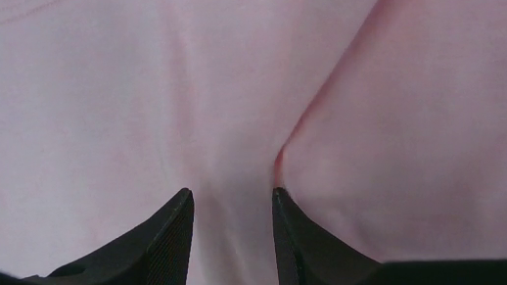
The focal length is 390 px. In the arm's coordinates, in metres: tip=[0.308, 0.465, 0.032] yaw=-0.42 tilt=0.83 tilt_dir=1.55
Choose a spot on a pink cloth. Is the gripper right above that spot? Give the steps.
Pink cloth: at (357, 58)
Spot straight below the gripper: (241, 190)
Error right in the picture ~ 0.045 m
Error up in the picture ~ 0.051 m
Picture right, in the arm's axes = (cos(yaw), sin(yaw)) = (cos(-0.42), sin(-0.42)) = (0.913, -0.408)
Picture up, in the arm's axes = (-sin(yaw), cos(yaw)) = (0.408, 0.913)
Move = error right * picture right + error up * picture up = 0.045 * (0.913, -0.408) + 0.051 * (0.408, 0.913) = (0.062, 0.028) m
Goal = tip + move = (0.308, 0.465) + (0.062, 0.028) = (0.370, 0.493) m
Length of the move = sqrt(0.062**2 + 0.028**2) = 0.068 m
Lined up (within 0.02 m)? 0.068 >= 0.02, so no
